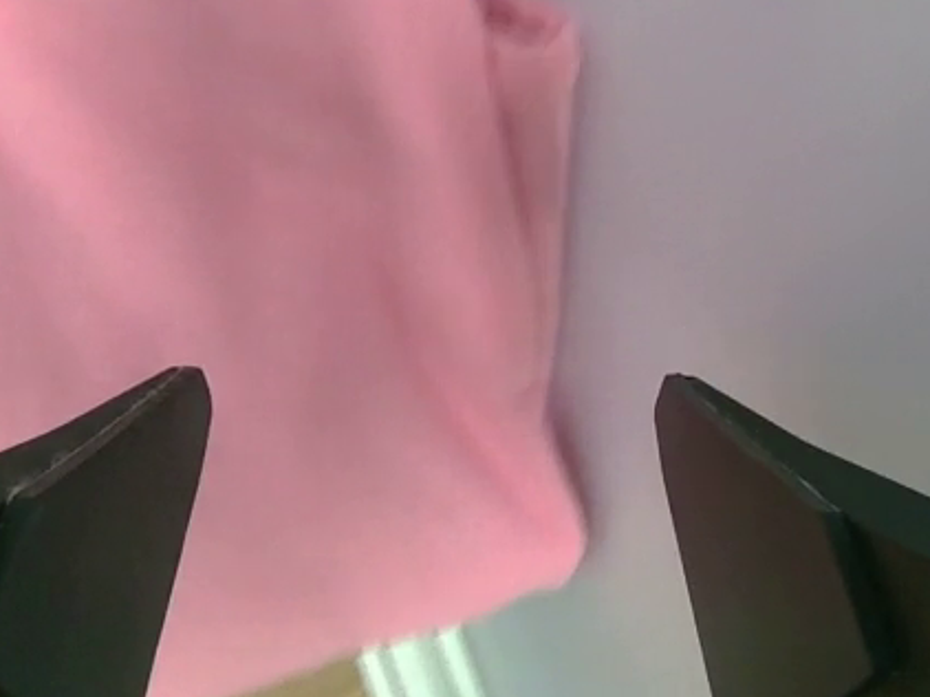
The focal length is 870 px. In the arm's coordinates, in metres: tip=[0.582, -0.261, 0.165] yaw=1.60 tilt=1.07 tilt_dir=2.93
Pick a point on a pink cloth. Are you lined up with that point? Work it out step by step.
Pink cloth: pixel (190, 100)
Spot straight below the gripper: (326, 401)
Gap right in the image ≈ -0.036 m
Gap up in the image ≈ 0.065 m
Image right, in the arm's axes = (cos(yaw), sin(yaw)) = (cos(1.60), sin(1.60)) = (-0.029, 1.000)
Image up, in the arm's axes = (-sin(yaw), cos(yaw)) = (-1.000, -0.029)
Move = gap right * image right + gap up * image up = -0.036 * (-0.029, 1.000) + 0.065 * (-1.000, -0.029) = (-0.064, -0.038) m
New position = tip + move = (0.582, -0.261) + (-0.064, -0.038) = (0.518, -0.299) m
Distance to move = sqrt((-0.064)^2 + (-0.038)^2) = 0.074 m
Lined up (within 0.02 m)? 0.074 >= 0.02, so no
